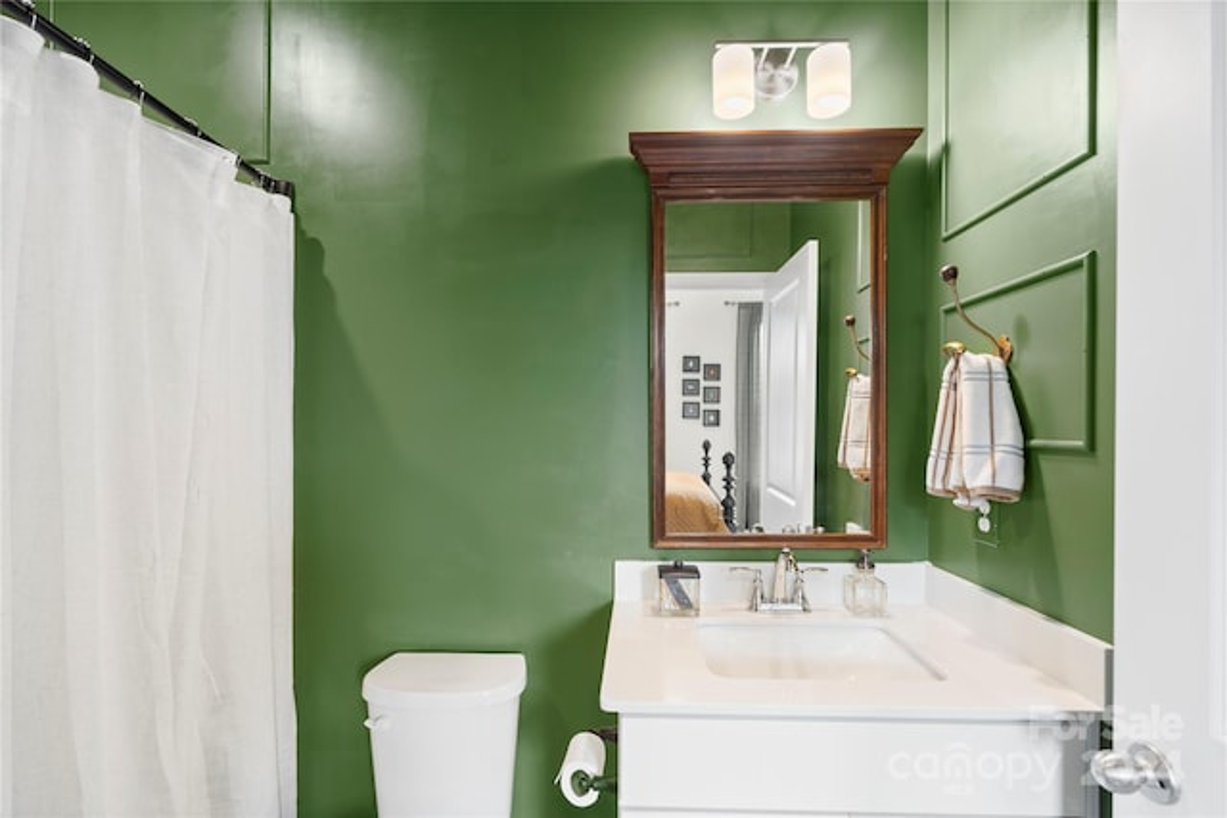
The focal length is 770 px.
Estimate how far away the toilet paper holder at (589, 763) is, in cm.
138.9
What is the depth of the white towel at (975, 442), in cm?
149.7
